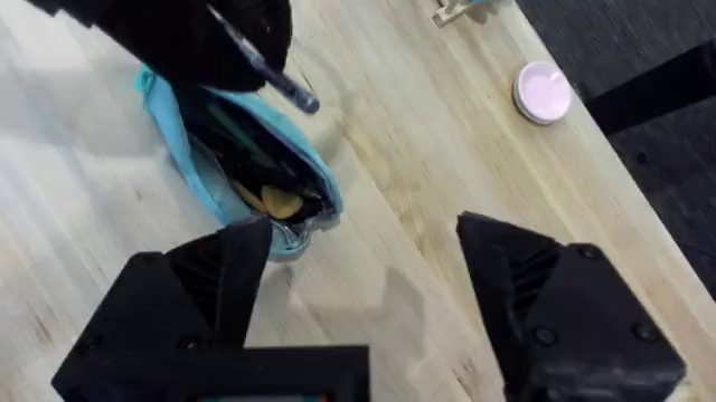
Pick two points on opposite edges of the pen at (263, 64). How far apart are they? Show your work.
Real span ≈ 6.2 cm
Opposite edges: (225, 31), (316, 111)
Span in the image = √((316 - 225)² + (111 - 31)²) = 121 px
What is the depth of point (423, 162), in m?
0.481
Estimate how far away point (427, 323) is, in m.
0.450
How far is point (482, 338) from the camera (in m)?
0.462
